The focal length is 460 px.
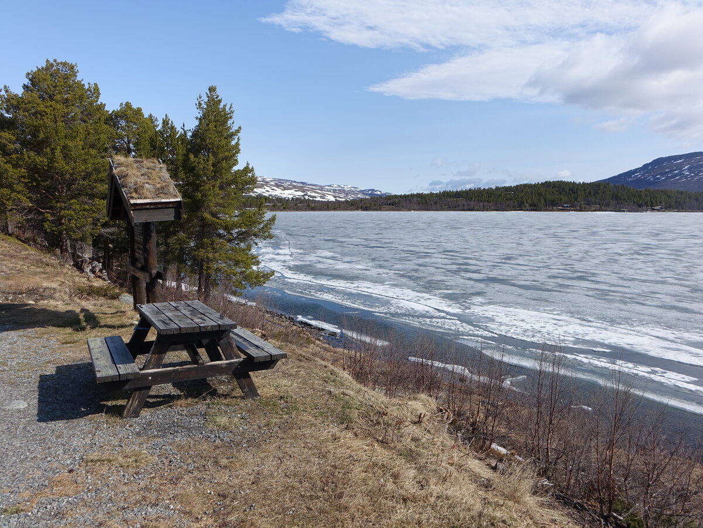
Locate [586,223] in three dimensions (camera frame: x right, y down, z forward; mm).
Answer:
(38080, -6592, 73875)

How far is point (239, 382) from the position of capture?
5.63 meters

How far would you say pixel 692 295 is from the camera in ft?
65.4

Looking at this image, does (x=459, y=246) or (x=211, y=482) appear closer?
(x=211, y=482)

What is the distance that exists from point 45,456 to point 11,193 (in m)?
15.7

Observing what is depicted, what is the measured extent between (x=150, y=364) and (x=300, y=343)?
314 inches

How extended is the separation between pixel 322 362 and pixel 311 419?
347cm

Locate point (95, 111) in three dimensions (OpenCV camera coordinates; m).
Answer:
(-11.42, -6.80, 20.33)

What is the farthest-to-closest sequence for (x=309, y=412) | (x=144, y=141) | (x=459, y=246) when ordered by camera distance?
1. (x=459, y=246)
2. (x=144, y=141)
3. (x=309, y=412)

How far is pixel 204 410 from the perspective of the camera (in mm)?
5305

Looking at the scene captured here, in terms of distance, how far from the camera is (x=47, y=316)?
31.4 ft

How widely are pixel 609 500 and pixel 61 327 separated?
9.87m

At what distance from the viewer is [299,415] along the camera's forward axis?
5.39 metres

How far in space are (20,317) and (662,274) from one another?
93.7ft

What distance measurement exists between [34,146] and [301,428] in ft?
59.8

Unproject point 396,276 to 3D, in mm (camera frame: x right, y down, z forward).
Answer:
(2488, 699, 25328)

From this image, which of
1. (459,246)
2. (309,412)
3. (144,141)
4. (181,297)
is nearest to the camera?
(309,412)

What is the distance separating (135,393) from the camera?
502 cm

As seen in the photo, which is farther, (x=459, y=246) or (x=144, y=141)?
(x=459, y=246)

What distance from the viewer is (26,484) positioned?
12.0ft

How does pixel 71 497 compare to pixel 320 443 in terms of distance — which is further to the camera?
pixel 320 443

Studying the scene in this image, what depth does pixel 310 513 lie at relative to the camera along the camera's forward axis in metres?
3.56

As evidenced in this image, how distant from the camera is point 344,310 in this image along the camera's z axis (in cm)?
1878
